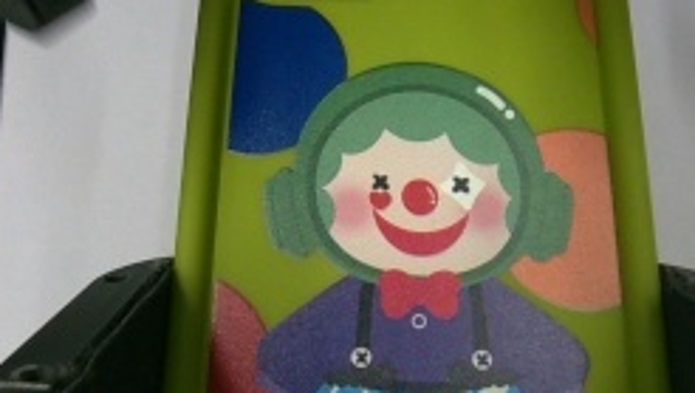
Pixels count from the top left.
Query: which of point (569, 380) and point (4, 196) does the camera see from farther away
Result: point (4, 196)
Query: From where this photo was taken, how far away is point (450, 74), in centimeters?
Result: 9.4 centimeters
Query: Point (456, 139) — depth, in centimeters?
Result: 9.1 centimeters
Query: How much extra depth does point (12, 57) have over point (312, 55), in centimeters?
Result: 9.2 centimeters
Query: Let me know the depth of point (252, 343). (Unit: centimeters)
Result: 8.0 centimeters
